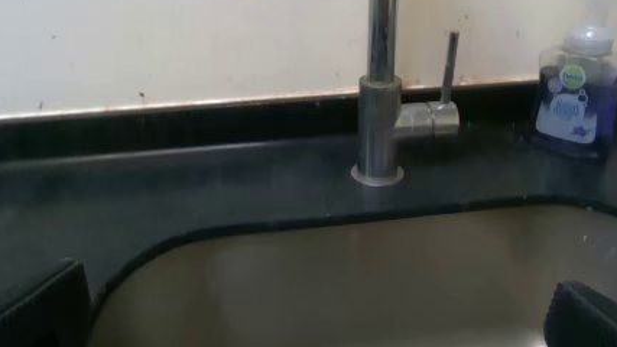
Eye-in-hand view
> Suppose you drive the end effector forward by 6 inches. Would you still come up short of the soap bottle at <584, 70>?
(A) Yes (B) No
(A) Yes
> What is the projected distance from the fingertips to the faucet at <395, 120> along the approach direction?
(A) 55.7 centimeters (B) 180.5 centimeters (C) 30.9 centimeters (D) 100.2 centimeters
(C) 30.9 centimeters
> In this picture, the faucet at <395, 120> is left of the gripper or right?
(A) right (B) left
(A) right
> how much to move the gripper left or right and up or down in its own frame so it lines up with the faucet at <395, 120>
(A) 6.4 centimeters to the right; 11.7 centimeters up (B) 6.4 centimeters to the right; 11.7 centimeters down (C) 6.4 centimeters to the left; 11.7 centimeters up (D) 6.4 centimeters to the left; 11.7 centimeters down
(B) 6.4 centimeters to the right; 11.7 centimeters down
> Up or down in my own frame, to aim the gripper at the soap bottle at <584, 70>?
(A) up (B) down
(B) down
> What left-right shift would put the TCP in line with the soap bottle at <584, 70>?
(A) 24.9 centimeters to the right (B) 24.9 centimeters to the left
(A) 24.9 centimeters to the right
